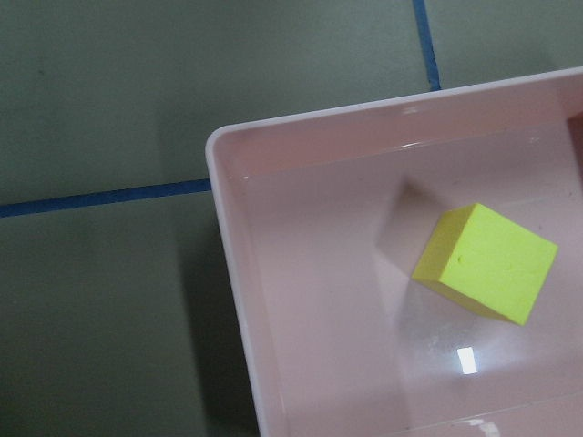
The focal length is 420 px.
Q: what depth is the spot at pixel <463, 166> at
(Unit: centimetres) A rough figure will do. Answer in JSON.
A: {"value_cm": 35}
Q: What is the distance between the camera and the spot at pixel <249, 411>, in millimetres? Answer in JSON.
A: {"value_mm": 331}
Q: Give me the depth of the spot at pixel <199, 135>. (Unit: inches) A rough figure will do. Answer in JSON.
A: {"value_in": 14}
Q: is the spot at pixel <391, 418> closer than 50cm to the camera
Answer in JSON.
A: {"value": true}
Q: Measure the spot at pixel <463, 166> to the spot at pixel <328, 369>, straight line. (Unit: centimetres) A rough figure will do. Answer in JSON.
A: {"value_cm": 20}
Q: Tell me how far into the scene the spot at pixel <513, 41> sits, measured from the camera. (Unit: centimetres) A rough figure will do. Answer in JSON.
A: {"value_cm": 36}
